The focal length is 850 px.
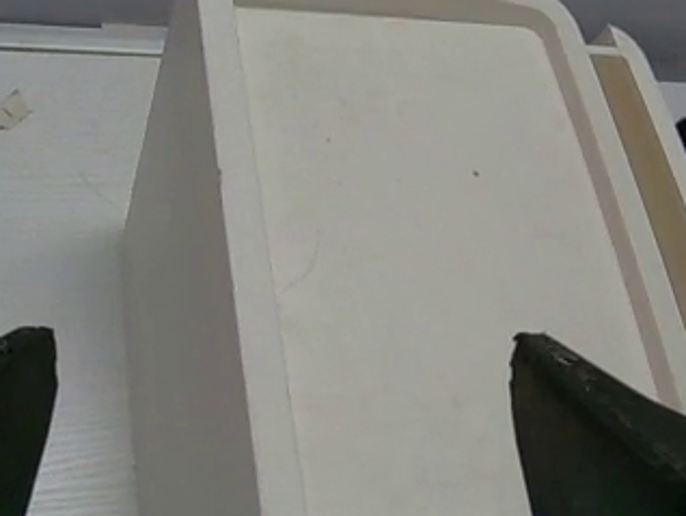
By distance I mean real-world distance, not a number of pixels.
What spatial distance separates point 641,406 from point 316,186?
235mm

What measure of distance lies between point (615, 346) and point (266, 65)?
0.601 ft

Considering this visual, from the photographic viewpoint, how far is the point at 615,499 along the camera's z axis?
0.099m

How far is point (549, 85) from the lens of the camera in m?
0.398

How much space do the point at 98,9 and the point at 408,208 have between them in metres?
0.380

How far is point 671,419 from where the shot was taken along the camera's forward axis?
0.336 ft

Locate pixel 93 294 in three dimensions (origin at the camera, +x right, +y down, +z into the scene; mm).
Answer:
(-160, 23, 536)

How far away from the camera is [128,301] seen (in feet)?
1.696

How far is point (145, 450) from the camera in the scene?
1.534 ft

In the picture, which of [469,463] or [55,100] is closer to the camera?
[469,463]

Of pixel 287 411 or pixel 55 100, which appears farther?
pixel 55 100

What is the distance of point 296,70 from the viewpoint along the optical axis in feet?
1.160

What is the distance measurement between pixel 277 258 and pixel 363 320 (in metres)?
0.040

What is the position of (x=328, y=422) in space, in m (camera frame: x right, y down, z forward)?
(-0.005, 0.057, 0.295)

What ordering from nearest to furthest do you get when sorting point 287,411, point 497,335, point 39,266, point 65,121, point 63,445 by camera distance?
point 287,411, point 497,335, point 63,445, point 39,266, point 65,121

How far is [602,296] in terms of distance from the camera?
0.357m

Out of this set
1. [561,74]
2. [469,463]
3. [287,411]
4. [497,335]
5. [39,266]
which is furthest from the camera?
[39,266]

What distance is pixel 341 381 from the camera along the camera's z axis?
30.3 centimetres

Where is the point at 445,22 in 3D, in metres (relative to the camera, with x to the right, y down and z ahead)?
(0.047, -0.109, 0.393)

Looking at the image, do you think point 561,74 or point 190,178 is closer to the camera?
point 190,178

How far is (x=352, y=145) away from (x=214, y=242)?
3.38 inches

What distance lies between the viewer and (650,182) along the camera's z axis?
0.429 meters

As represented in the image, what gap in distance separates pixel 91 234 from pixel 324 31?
25.7 centimetres
